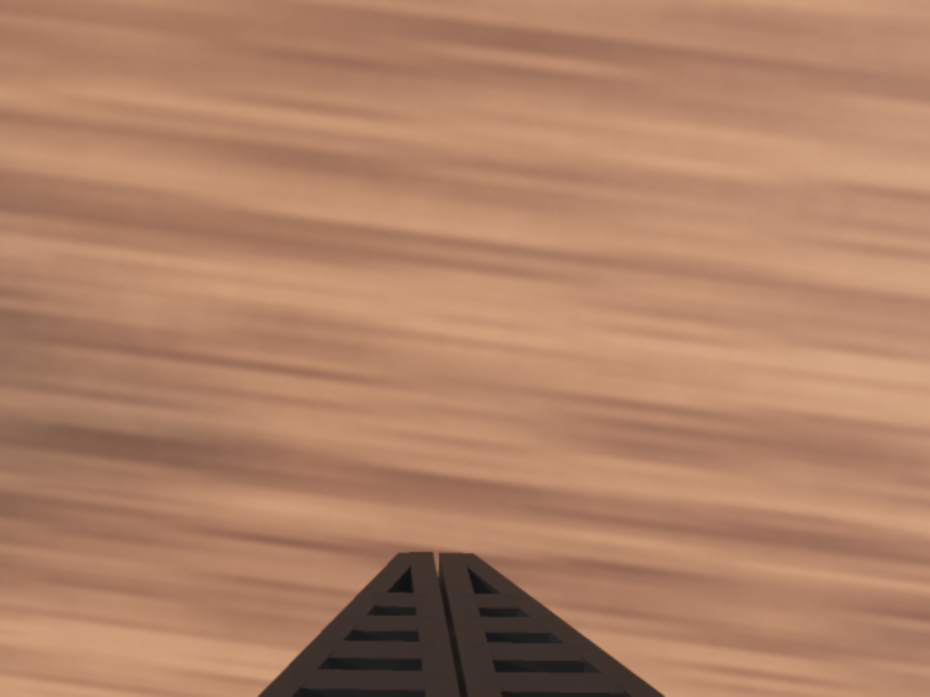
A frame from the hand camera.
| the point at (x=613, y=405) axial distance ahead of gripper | 36mm. |
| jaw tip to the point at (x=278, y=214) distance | 65mm. |
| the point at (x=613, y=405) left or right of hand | Right. |
